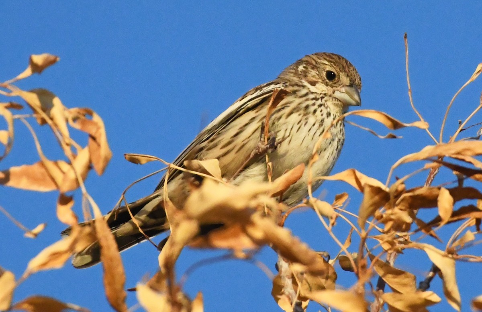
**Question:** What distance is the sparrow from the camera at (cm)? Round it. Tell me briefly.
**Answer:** That's 43 centimetres.

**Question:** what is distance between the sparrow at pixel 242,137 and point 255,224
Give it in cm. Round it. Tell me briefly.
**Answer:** I get 22 centimetres.

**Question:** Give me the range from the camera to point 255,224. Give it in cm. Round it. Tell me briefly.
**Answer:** 22 centimetres, roughly.

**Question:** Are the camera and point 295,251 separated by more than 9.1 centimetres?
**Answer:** yes

